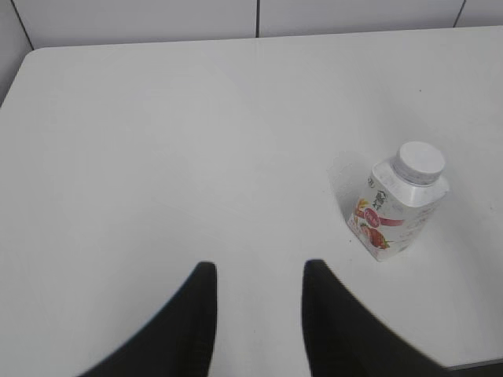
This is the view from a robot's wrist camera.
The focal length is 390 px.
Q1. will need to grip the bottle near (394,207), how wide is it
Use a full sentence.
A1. The bottle near (394,207) is approximately 0.060 meters in width.

